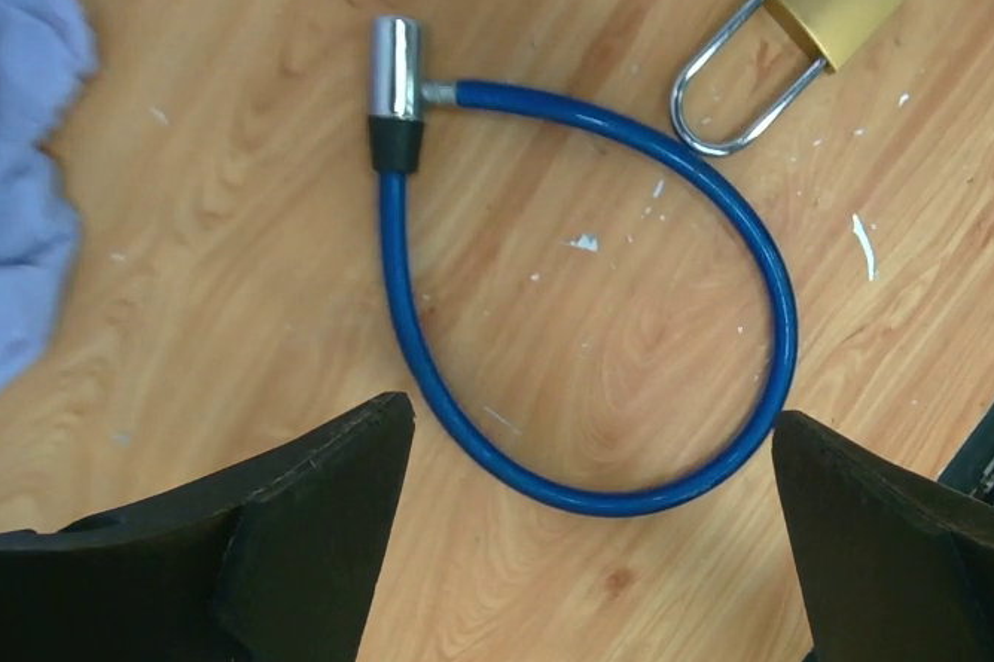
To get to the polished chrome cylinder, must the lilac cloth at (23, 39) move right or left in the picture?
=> right
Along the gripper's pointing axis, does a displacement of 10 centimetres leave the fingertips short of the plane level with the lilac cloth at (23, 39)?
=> yes
